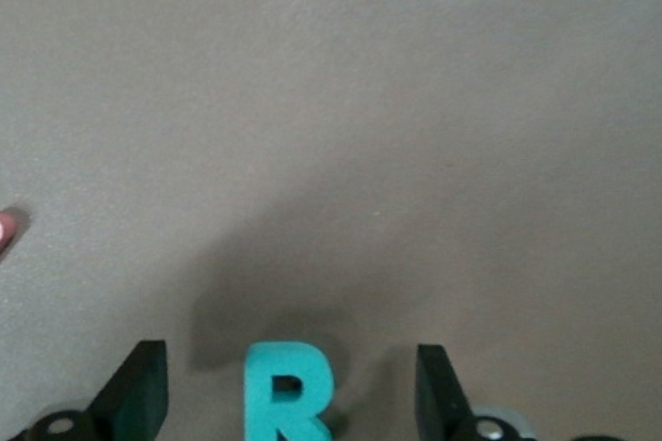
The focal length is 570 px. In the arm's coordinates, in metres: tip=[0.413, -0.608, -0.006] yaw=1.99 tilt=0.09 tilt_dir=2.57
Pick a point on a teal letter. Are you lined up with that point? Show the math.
Teal letter: at (287, 414)
Spot straight below the gripper: (290, 382)
Offset right in the picture ~ -0.001 m
Offset up in the picture ~ -0.006 m
Picture right, in the arm's axes = (cos(yaw), sin(yaw)) = (cos(1.99), sin(1.99)) = (-0.407, 0.913)
Picture up, in the arm's axes = (-sin(yaw), cos(yaw)) = (-0.913, -0.407)
Move = offset right * picture right + offset up * picture up = -0.001 * (-0.407, 0.913) + (-0.006) * (-0.913, -0.407) = (0.006, 0.002) m
Goal = tip + move = (0.413, -0.608) + (0.006, 0.002) = (0.419, -0.606) m
Distance to move = sqrt(0.006**2 + 0.002**2) = 0.006 m
Lined up (within 0.02 m)? 0.006 < 0.02, so yes
